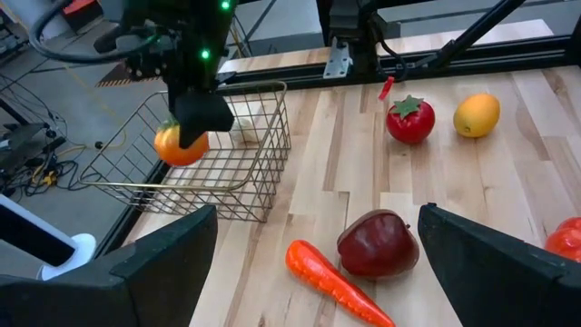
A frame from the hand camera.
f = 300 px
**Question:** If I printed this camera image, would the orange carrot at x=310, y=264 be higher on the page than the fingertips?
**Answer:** No.

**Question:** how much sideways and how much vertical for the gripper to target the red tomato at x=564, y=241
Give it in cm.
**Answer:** Slide 25.1 cm to the right and 10.9 cm down.

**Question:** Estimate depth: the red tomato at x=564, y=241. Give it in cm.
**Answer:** 28.1 cm or so.

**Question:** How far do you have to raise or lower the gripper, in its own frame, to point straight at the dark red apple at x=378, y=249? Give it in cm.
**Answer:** The gripper's vertical error to the dark red apple at x=378, y=249, expressed in its own frame, is 13.0 cm down.

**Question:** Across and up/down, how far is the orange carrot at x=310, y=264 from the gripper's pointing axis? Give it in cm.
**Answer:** Aligning the claw with the orange carrot at x=310, y=264 in gripper coordinates takes 0.9 cm to the right and 16.9 cm down.

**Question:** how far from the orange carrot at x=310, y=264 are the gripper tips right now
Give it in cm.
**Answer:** Around 25.1 cm to the orange carrot at x=310, y=264.

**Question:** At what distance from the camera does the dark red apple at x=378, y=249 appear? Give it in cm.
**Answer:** Looks like 30.5 cm.

